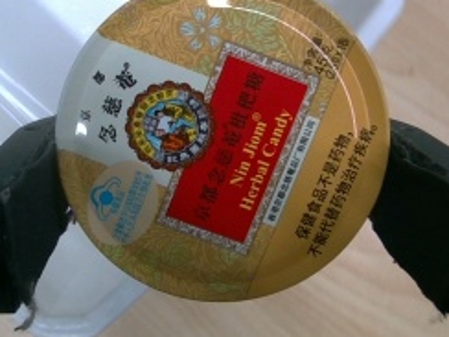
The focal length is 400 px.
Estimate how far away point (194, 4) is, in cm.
7.3
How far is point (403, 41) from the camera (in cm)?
26.1
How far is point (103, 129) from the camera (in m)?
0.076
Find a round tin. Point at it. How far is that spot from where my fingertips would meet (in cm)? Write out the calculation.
Where the fingertips would meet: at (213, 140), depth: about 11.2 cm
Round tin: at (223, 116), depth: about 7.5 cm
Forward = object depth - fingertip depth = 7.5 - 11.2 = -3.7 cm
Right of the fingertips: about -0.1 cm
Down from the fingertips: about -0.7 cm
Distance = sqrt(forward^2 + right^2 + down^2) = sqrt((-3.7)^2 + (-0.1)^2 + (-0.7)^2) = 3.8 cm
